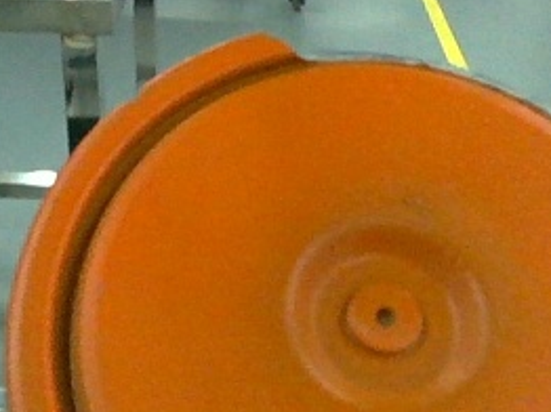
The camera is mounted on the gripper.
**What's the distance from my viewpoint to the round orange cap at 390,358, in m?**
0.070 metres.

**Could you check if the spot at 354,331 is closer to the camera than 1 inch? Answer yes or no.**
No.

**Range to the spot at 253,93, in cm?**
6.8 centimetres.

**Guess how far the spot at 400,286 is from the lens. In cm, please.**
7.0 centimetres.

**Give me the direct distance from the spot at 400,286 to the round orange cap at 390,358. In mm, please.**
6 millimetres.

